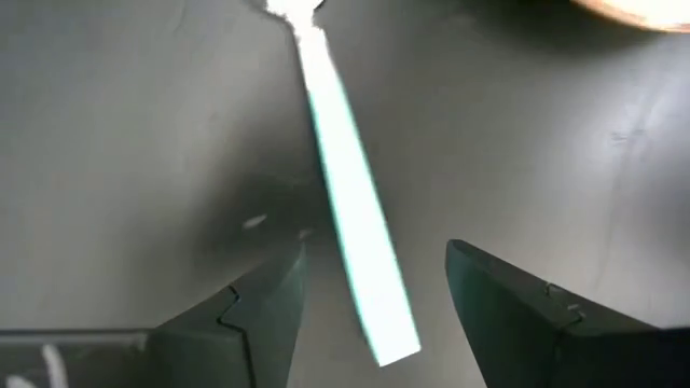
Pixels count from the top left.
**Is the separation between the spoon at (374, 278) and the tool tip below 0.02 m?
A) No
B) Yes**
A

